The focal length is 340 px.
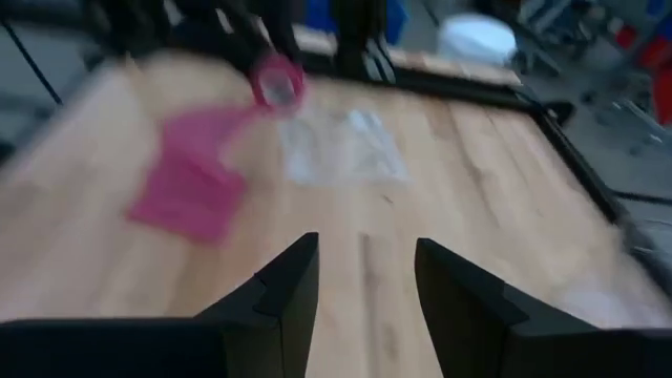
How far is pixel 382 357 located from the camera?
0.918 ft

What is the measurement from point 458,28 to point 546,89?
1.60m

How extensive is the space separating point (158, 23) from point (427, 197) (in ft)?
1.10

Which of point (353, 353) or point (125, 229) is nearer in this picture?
point (353, 353)

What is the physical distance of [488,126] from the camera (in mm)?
579

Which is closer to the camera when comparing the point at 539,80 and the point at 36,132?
the point at 36,132

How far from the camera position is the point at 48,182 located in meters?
0.34

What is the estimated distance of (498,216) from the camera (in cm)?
42.7

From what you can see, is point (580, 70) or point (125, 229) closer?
point (125, 229)

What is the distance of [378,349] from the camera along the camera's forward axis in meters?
0.28

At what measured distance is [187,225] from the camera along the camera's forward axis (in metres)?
0.33

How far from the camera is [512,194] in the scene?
1.516 ft

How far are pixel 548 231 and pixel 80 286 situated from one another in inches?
19.71

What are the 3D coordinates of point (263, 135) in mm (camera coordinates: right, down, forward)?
(-99, -71, 449)

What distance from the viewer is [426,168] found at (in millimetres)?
467

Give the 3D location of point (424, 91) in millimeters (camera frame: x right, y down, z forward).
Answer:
(156, -175, 606)

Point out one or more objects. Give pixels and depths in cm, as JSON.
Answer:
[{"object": "bandage", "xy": [194, 188], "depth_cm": 36.2}]

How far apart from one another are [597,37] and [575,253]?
12.059 ft
